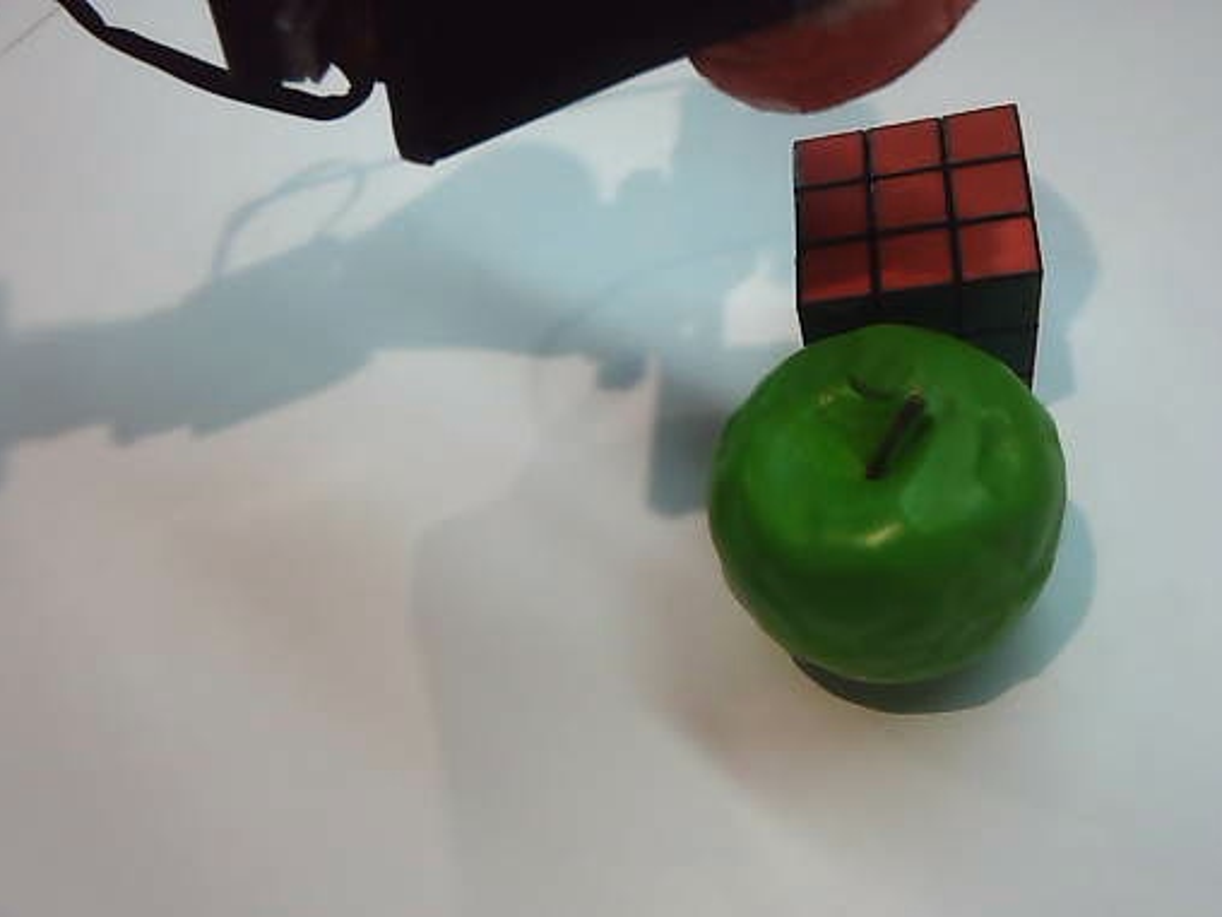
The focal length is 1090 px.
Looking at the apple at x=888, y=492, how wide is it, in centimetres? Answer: The apple at x=888, y=492 is roughly 7.7 centimetres across.
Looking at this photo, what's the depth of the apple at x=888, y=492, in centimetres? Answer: The apple at x=888, y=492 lies at roughly 22.5 centimetres from the camera.
